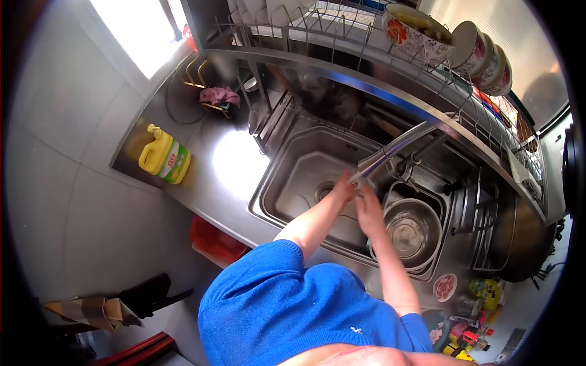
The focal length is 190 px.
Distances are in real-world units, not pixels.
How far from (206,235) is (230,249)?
5.19 inches

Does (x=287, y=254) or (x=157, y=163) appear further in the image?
(x=157, y=163)

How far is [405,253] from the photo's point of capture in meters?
0.609

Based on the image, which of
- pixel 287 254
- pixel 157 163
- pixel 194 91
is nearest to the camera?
pixel 287 254

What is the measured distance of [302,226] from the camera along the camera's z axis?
42.1 cm

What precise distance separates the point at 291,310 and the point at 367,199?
1.181ft

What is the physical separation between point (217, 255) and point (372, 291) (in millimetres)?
720

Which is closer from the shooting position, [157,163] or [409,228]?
[157,163]

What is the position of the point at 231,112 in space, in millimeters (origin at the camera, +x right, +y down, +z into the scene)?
(-244, -241, 710)

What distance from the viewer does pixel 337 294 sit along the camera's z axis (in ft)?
0.742

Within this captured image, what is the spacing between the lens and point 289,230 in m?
0.414

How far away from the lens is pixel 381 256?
38.2 centimetres

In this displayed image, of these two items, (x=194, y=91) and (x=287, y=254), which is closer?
(x=287, y=254)

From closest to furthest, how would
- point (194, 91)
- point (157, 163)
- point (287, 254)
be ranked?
point (287, 254), point (157, 163), point (194, 91)

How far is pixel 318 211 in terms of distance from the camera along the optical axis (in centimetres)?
46.1

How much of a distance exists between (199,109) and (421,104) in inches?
28.44

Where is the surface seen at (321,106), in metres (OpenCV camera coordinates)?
(0.080, -0.177, 0.480)

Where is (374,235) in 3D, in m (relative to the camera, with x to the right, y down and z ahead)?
(0.202, 0.156, 0.404)

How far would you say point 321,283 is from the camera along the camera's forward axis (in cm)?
24.5

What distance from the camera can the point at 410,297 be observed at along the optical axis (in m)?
0.292

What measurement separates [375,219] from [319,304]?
0.298 metres

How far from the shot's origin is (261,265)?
9.49 inches

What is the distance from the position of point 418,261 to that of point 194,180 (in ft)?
2.999
